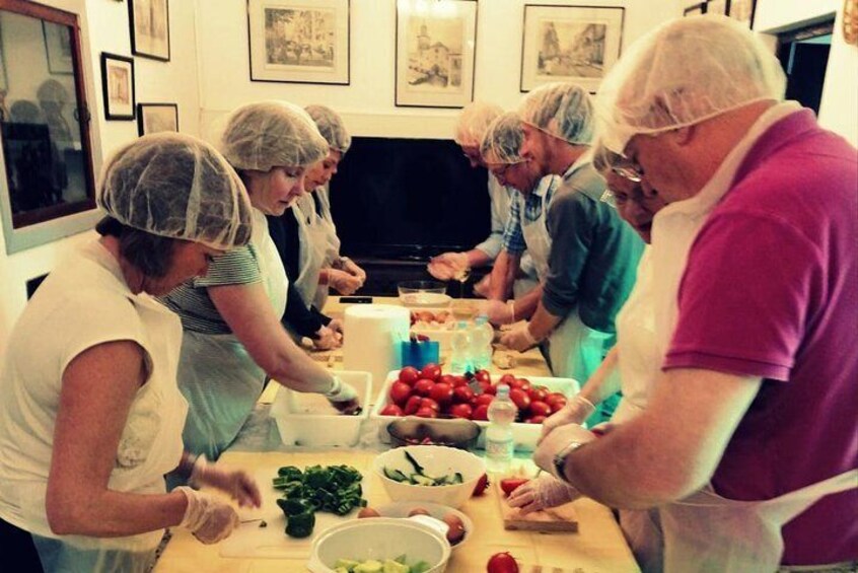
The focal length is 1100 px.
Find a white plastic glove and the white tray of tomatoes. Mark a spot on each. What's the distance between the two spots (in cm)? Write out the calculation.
White plastic glove: at (542, 494), depth ≈ 222.6 cm
White tray of tomatoes: at (472, 399), depth ≈ 260.6 cm
Difference across the image ≈ 19.9 cm
Depth difference = 260.6 - 222.6 = 38.0 cm
Straight-line distance = √(difference across the image² + depth difference²) = √(19.9² + 38.0²) = 42.9 cm
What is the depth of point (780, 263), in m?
1.674
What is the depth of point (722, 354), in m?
1.686
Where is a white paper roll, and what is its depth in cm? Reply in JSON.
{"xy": [374, 340], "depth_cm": 292.8}
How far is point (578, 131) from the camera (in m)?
3.083
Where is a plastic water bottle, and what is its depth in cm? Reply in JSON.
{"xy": [500, 431], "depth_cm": 243.7}
